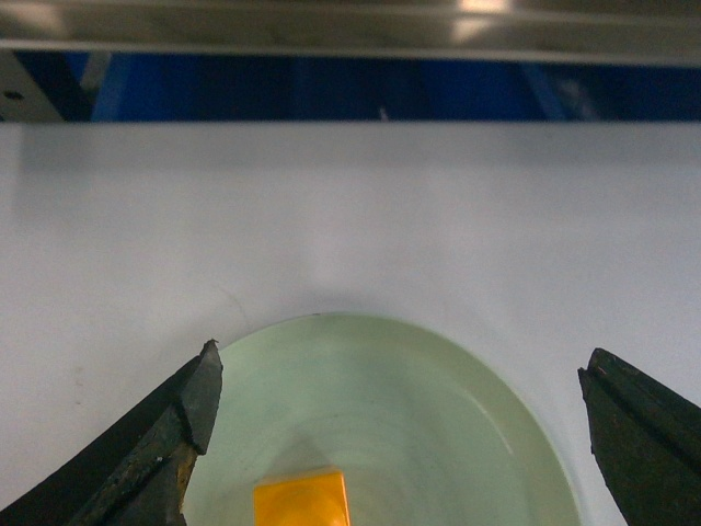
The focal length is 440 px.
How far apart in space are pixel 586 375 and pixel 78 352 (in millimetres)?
196

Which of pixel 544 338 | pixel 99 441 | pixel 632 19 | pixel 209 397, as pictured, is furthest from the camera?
pixel 544 338

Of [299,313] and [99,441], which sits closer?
[99,441]

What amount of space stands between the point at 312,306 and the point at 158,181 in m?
0.103

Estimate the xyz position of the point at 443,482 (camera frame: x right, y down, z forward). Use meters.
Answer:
(0.035, 0.089, 0.186)

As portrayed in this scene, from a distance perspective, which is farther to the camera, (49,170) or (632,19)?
(49,170)

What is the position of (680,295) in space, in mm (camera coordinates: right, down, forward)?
(174, 12, 238)

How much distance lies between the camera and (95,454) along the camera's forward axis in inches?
2.74

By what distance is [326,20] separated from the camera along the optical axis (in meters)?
0.164

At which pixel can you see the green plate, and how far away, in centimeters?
(460,406), 19.6 centimeters

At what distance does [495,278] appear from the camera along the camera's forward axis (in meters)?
0.227

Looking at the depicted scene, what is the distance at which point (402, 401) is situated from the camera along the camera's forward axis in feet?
0.639

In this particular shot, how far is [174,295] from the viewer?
0.204 m

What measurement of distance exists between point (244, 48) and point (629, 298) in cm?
22.1

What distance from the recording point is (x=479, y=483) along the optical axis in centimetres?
18.6

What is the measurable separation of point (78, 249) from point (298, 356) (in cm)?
11.7

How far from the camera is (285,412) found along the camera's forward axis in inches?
7.37

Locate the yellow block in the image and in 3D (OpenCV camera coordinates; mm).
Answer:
(301, 500), at (-18, 70, 134)

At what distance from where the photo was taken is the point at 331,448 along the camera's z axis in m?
0.185
